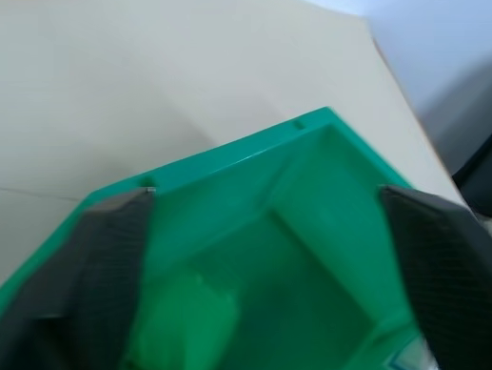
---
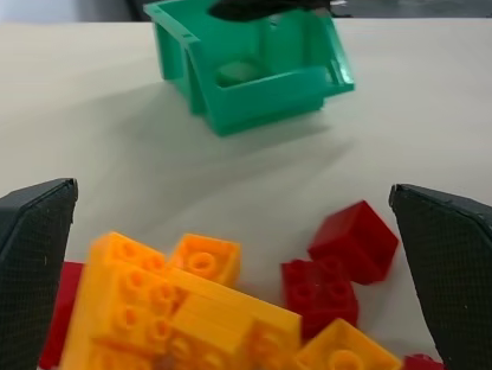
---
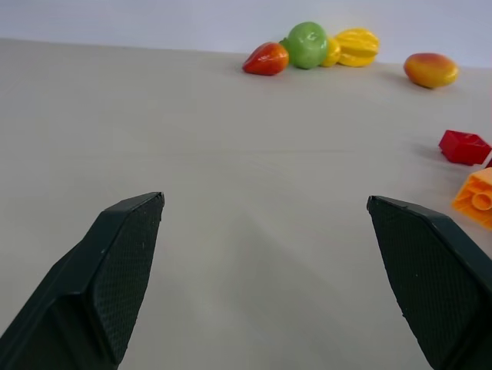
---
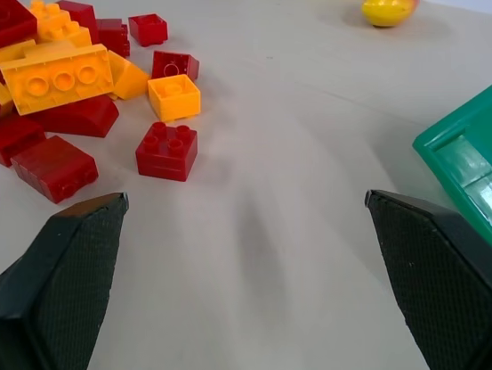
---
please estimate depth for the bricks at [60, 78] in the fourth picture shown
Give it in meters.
0.222
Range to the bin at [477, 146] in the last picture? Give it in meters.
0.213
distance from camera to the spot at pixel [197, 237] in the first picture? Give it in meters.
0.207
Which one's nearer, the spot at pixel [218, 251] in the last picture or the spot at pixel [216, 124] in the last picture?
spot at pixel [218, 251] in the last picture
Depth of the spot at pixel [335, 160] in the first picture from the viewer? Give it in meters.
0.227
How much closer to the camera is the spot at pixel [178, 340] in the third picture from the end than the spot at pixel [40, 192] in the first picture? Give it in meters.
0.032
